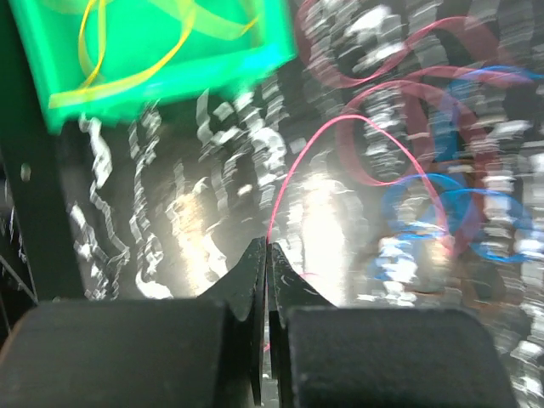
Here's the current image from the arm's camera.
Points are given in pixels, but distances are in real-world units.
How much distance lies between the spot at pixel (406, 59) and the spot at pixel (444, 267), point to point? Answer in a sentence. It comes to 19 cm.
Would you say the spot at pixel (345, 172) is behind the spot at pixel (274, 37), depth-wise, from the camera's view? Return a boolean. True
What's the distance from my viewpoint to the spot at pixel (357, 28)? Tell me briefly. Estimated at 27 cm.
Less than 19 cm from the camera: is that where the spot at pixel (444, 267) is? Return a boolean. False
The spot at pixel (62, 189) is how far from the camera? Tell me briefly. Around 28 cm.
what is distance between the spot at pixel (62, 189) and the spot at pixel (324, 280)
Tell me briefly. 24 cm or so.
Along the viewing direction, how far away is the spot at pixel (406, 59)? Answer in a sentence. Its depth is about 28 cm.
